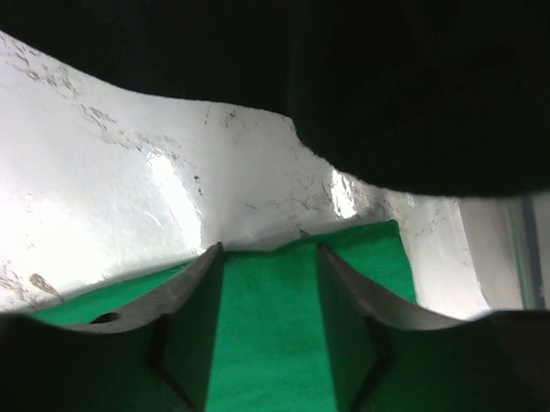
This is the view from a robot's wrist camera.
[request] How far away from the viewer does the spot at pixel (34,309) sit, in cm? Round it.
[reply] Approx. 17 cm.
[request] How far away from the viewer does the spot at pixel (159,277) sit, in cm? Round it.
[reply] Approx. 16 cm.
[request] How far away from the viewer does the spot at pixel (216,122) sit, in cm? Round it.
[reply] Approx. 13 cm.
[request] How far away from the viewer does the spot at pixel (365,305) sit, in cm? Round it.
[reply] Approx. 8 cm.
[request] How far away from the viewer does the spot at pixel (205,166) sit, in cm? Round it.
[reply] Approx. 14 cm.
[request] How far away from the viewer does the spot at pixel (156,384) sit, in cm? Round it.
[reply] Approx. 7 cm.
